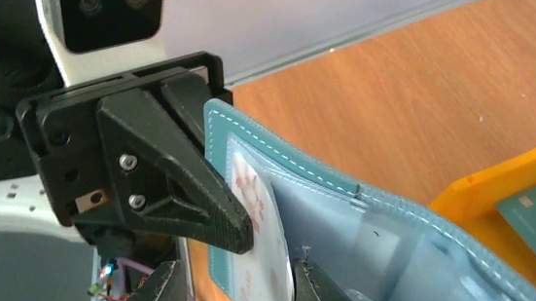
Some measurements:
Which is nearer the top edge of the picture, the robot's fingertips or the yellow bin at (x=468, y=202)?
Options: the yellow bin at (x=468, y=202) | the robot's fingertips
the yellow bin at (x=468, y=202)
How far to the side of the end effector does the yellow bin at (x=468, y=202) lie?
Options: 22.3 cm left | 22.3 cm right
22.3 cm right
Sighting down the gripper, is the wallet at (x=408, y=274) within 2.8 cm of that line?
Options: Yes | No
No
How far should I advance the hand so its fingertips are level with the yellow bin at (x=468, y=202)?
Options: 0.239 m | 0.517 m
0.239 m
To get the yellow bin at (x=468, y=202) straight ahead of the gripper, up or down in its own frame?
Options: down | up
down
